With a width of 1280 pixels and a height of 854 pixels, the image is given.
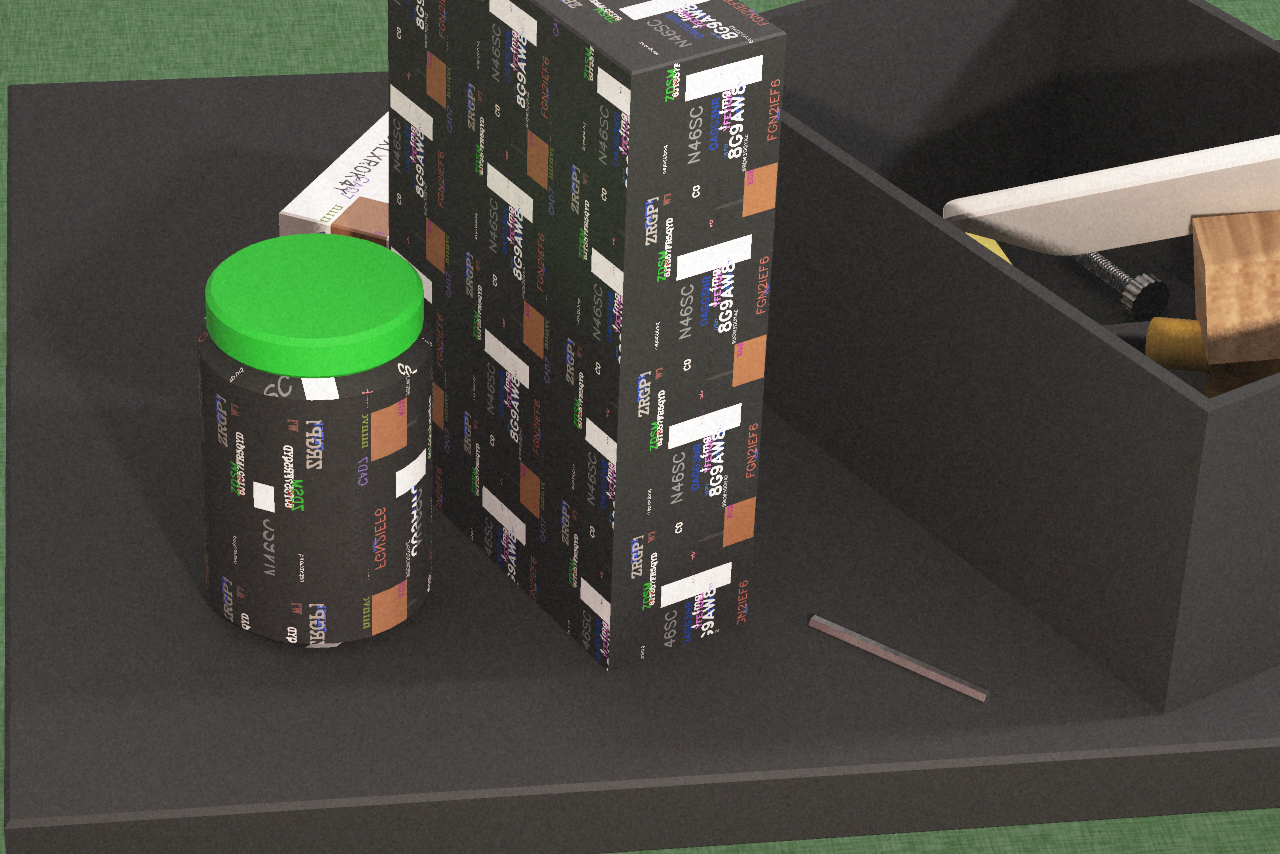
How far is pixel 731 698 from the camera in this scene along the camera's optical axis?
3.846ft

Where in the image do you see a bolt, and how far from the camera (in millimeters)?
(1134, 292), 1369 millimeters

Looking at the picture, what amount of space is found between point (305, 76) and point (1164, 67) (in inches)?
15.15

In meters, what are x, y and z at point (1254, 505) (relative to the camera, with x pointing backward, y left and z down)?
(-1.146, -0.200, 0.026)

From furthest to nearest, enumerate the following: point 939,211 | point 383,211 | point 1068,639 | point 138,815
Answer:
point 939,211, point 383,211, point 1068,639, point 138,815

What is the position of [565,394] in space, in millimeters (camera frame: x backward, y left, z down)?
(-1152, 24, -11)

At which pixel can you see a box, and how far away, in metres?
[594,294], 1.117 metres

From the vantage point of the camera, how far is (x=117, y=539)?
4.057 feet

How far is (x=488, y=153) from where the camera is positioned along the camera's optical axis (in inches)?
45.32

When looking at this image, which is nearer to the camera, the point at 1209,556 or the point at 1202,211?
the point at 1209,556

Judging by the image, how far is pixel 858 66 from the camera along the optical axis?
1.37 metres

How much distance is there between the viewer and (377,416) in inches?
44.82

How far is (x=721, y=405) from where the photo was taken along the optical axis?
1150 millimetres

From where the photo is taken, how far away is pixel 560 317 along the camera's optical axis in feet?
3.74

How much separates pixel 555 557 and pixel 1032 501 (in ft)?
0.54

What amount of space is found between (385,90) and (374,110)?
0.02 m

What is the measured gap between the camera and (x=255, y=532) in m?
1.16

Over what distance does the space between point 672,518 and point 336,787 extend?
0.466 feet

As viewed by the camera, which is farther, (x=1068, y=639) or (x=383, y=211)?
(x=383, y=211)
